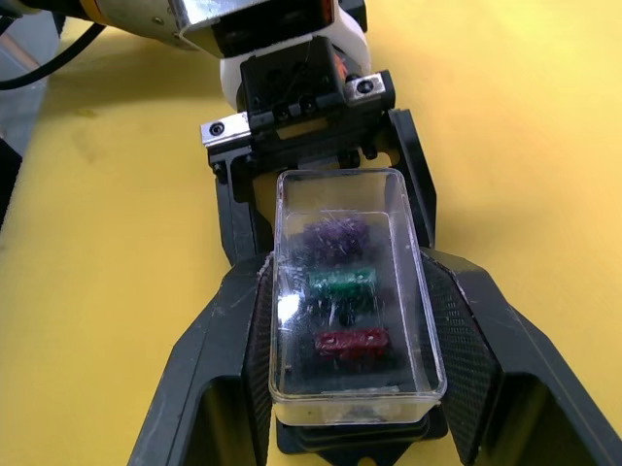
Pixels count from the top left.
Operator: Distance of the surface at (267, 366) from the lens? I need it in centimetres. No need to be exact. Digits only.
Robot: 8
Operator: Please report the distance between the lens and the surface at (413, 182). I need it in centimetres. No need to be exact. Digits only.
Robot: 13
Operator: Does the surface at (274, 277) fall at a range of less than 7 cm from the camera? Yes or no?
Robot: No
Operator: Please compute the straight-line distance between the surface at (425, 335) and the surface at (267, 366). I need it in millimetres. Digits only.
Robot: 35
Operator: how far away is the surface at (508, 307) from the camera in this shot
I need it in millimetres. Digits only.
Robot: 68
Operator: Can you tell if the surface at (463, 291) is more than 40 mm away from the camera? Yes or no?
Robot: Yes
